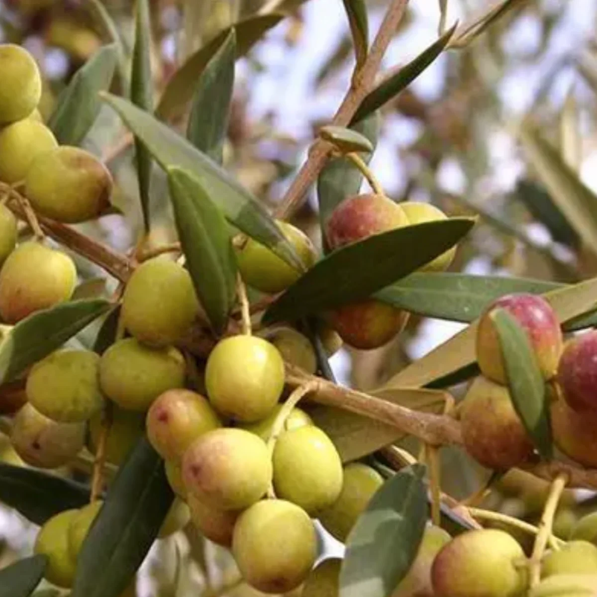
Q1. If you measured the olive fruit stem @ 284,417 with a tape, what would you get along its longest side? I need it in centimeters. Digits only.
A1. 2.6

Q2. What's the minimum gripper opening that fits around the olive fruit stem @ 284,417? I need it in centimeters. Digits only.
A2. 0.2

Q3. Do you know how wide the red-blushed olive @ 274,545 is? I need it in centimeters. Digits only.
A3. 1.7

Q4. Would you mind estimating how wide the narrow green leaf @ 366,268 is? I need it in centimeters. Digits only.
A4. 1.1

